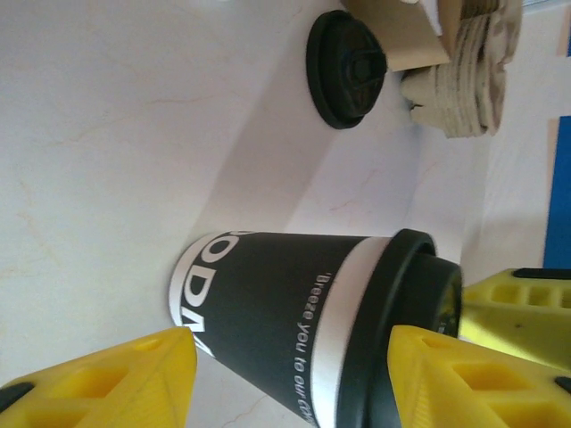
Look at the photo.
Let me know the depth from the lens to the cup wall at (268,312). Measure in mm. 127 mm
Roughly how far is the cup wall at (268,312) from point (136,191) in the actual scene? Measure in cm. 8.5 cm
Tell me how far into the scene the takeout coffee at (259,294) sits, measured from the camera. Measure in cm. 13.3 cm
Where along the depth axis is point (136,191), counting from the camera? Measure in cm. 16.1 cm
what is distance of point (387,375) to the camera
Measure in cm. 10.5 cm
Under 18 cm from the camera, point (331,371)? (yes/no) Yes
